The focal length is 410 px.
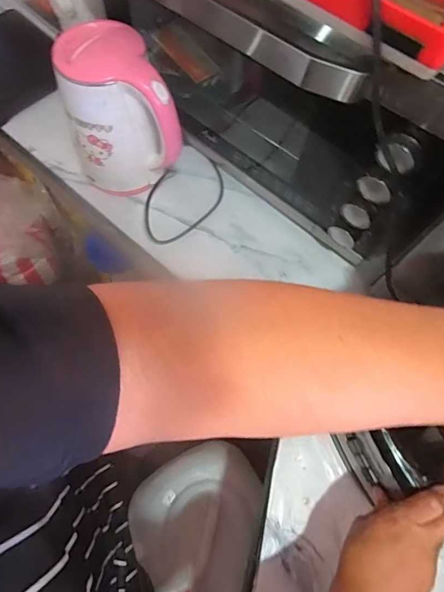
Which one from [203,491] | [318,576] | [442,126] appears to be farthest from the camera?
[203,491]

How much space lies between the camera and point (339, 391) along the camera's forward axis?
194mm

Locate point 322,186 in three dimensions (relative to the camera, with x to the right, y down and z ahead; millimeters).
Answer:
(156, -181, 630)

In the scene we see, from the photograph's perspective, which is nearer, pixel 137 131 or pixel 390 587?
pixel 390 587

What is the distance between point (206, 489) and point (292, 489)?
1.181 feet

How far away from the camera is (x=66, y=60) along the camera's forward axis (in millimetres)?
448

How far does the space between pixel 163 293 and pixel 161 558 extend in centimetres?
80.7

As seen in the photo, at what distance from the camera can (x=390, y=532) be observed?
438 millimetres

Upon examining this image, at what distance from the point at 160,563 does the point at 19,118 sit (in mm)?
892

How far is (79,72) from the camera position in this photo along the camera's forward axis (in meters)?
0.46

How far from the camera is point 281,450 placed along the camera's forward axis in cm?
58.3

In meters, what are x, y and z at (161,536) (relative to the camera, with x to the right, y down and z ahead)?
(-0.119, 0.436, 0.858)

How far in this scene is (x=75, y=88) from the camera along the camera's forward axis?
0.47 metres

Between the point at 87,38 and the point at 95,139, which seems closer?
the point at 87,38

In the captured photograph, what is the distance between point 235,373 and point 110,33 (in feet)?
1.64

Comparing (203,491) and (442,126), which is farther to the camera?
(203,491)

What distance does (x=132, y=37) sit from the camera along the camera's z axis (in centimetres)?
47.9

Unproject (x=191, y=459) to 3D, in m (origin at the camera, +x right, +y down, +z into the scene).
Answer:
(-0.071, 0.328, 0.933)

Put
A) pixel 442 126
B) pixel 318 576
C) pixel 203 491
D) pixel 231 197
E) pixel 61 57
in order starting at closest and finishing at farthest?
pixel 442 126 → pixel 61 57 → pixel 318 576 → pixel 231 197 → pixel 203 491

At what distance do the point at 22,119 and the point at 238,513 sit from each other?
35.34 inches

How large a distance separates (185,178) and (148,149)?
0.13 m

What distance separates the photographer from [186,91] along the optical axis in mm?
634

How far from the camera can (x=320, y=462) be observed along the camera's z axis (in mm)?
581
